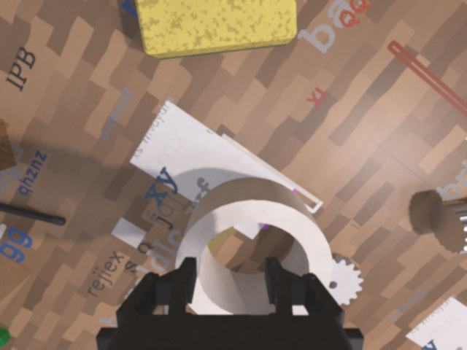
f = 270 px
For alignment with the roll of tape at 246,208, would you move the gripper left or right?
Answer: right
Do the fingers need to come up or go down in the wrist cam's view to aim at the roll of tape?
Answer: up
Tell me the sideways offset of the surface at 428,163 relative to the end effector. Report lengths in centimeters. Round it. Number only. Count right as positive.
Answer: +15
